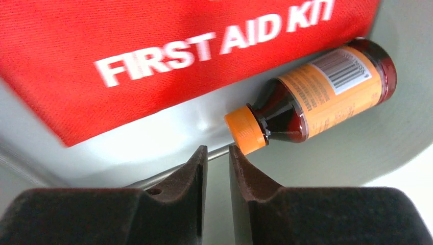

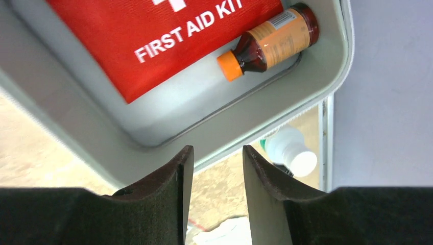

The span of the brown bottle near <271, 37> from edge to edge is 4.2 centimeters.
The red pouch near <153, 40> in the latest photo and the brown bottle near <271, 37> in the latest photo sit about 11.2 centimeters from each other.
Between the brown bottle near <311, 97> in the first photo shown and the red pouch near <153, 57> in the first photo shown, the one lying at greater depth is the brown bottle.
